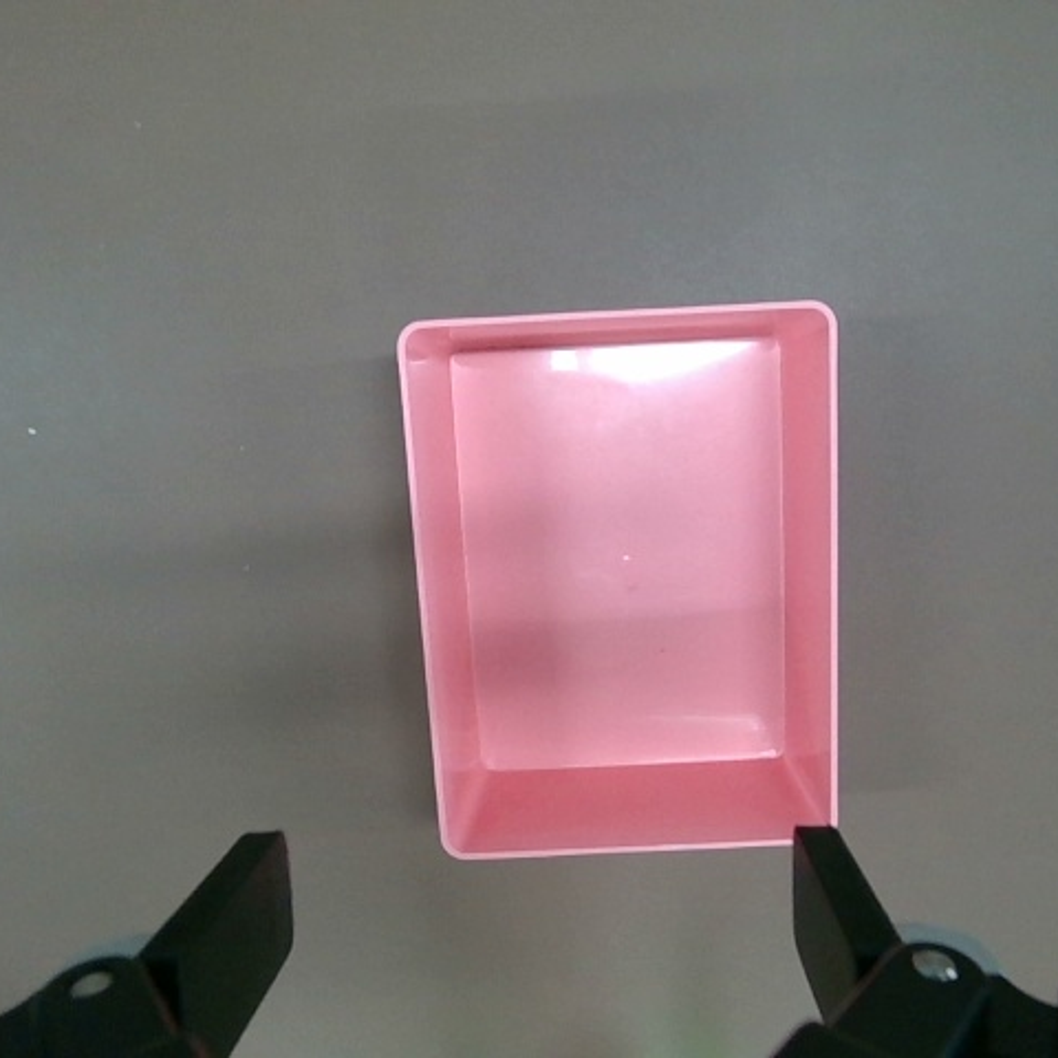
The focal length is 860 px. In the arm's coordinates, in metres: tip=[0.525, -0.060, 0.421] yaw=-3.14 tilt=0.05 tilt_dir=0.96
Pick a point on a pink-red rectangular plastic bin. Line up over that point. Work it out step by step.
Pink-red rectangular plastic bin: pixel (627, 574)
Where the gripper would land: (594, 522)
Gap right in the picture ≈ 0.022 m
Gap up in the picture ≈ -0.036 m
Picture right, in the arm's axes = (cos(yaw), sin(yaw)) = (cos(-3.14), sin(-3.14)) = (-1.000, -0.002)
Picture up, in the arm's axes = (-sin(yaw), cos(yaw)) = (0.002, -1.000)
Move = gap right × picture right + gap up × picture up = 0.022 × (-1.000, -0.002) + (-0.036) × (0.002, -1.000) = (-0.022, 0.036) m
Goal = tip + move = (0.525, -0.060) + (-0.022, 0.036) = (0.503, -0.024) m
Length of the move = √((-0.022)² + 0.036²) = 0.042 m
Lined up already (within 0.02 m)? 0.042 ≥ 0.02, so no
